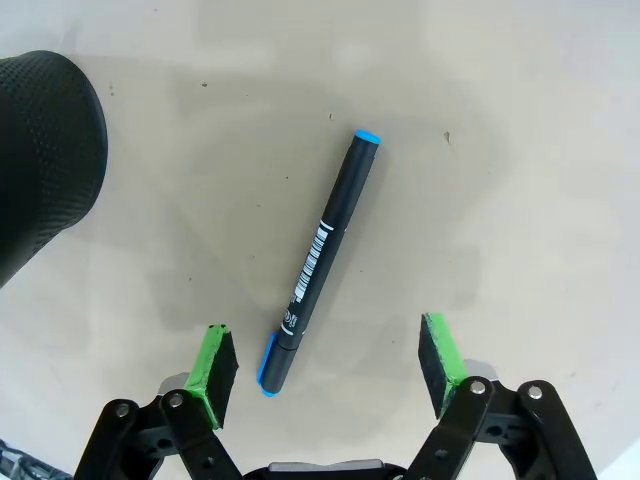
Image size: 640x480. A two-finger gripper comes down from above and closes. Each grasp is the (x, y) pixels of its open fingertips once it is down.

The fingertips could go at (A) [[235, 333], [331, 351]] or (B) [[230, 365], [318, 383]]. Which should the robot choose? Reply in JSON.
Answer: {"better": "A", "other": "slips"}

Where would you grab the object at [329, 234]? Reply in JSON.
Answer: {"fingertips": [[269, 276], [344, 297]]}

